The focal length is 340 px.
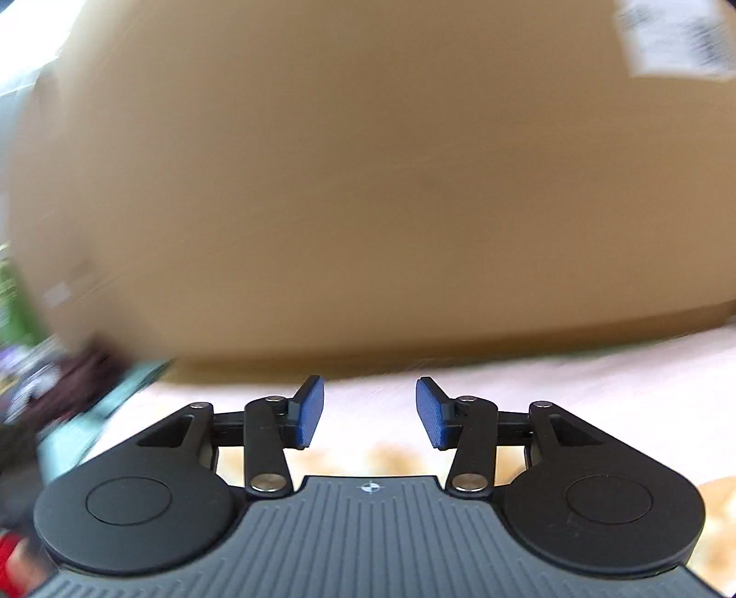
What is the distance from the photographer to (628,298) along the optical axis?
20.4 cm

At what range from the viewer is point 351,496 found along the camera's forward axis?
0.180 ft

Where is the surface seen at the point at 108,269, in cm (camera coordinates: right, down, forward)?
(-36.9, -4.6, 37.1)

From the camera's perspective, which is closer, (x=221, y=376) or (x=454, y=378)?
(x=454, y=378)

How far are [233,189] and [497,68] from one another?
20.6 cm

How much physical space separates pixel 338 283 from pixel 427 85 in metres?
0.161

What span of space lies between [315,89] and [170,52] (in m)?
0.142

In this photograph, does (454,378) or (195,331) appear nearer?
(454,378)

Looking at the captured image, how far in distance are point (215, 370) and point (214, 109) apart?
32.4cm

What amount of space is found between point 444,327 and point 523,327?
63mm

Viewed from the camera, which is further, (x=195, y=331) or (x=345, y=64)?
(x=195, y=331)

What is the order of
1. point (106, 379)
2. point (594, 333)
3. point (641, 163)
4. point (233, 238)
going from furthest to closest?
point (106, 379) > point (233, 238) > point (594, 333) > point (641, 163)

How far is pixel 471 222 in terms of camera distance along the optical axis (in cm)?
21.0

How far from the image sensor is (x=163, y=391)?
407 millimetres

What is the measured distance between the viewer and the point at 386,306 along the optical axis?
272 millimetres

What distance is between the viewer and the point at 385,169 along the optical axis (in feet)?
0.670

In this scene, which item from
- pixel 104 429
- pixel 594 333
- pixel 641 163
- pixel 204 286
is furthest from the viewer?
pixel 104 429

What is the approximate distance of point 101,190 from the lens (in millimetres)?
287

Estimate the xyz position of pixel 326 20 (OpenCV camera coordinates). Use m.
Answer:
(-0.029, -0.171, 0.154)

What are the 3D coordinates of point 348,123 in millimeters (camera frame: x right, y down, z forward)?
(-15, -111, 192)

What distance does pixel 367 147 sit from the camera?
0.652 feet

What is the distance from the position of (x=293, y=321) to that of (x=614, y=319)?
0.277 m

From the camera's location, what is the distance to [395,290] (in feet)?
0.848
